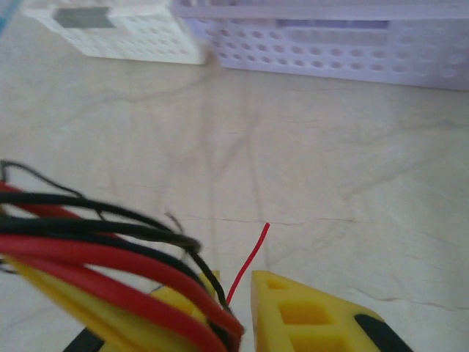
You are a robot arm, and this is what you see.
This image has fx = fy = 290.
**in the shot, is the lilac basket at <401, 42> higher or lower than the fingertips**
In the shot, the lilac basket at <401, 42> appears higher than the fingertips.

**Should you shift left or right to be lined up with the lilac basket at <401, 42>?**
It's right for the lilac basket at <401, 42>.

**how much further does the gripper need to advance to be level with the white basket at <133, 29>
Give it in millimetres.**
Looks like 231 mm.

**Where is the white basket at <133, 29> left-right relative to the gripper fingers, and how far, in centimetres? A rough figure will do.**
9 cm left to line up with the white basket at <133, 29>.

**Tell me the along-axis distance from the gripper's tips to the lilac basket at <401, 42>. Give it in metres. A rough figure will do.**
Something like 0.13 m.

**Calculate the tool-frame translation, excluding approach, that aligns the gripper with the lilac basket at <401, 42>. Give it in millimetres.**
The alignment correction needed for the lilac basket at <401, 42> in gripper coordinates is 104 mm right and 69 mm up.

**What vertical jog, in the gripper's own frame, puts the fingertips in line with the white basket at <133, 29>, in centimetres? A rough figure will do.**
For the arm to point straight at the white basket at <133, 29>, its up/down shift in the end effector's frame is 8 cm up.

